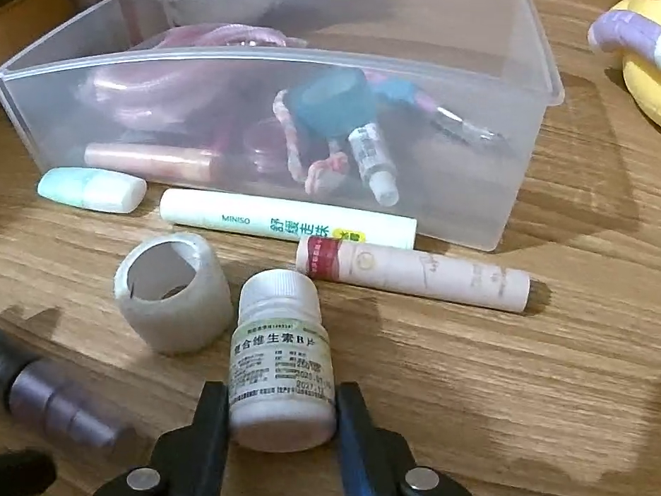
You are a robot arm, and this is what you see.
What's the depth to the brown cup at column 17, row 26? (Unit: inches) Approx. 8.9in
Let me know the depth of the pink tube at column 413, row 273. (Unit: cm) Approx. 14.3cm
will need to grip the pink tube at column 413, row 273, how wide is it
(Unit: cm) Approx. 1.6cm
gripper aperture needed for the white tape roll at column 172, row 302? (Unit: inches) Approx. 1.4in
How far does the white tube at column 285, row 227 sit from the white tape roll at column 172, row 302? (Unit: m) Approx. 0.057m
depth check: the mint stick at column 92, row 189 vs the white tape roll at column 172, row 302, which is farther The mint stick
